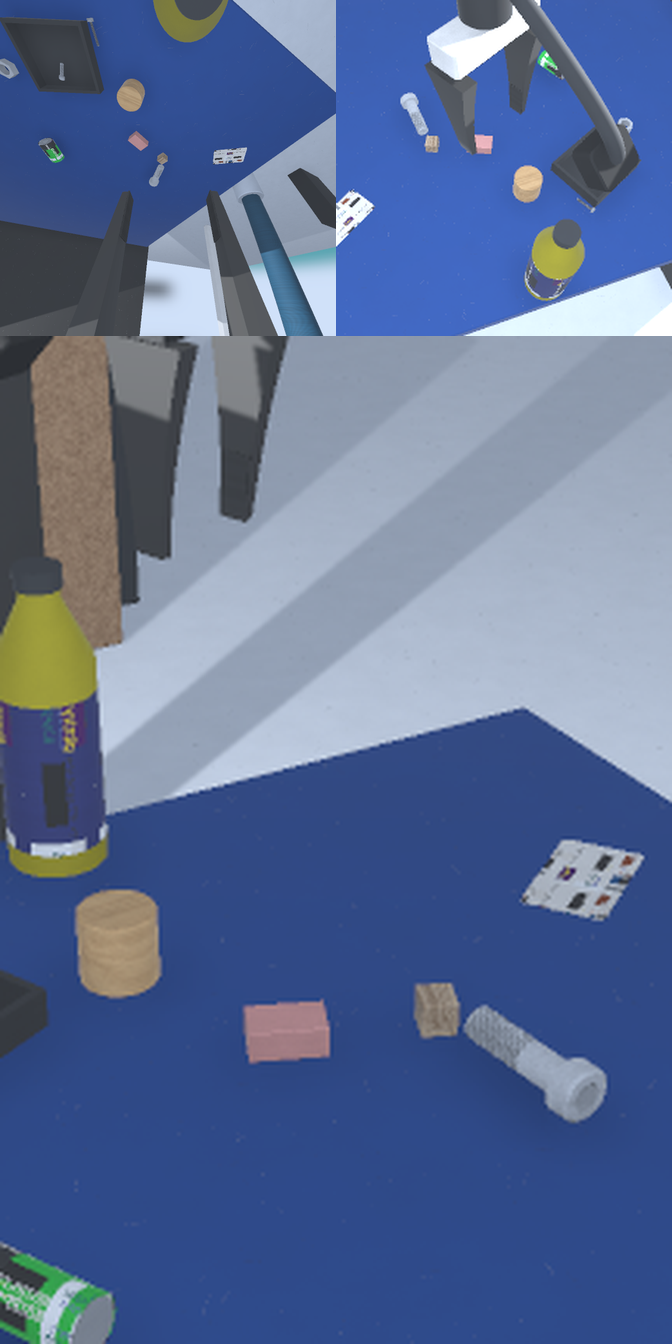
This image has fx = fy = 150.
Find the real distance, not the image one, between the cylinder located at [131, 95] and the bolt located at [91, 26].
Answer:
about 11.0 centimetres
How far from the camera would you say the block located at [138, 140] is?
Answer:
about 36.7 centimetres
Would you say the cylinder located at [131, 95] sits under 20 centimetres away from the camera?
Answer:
no
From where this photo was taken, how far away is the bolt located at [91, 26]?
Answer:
about 22.5 centimetres
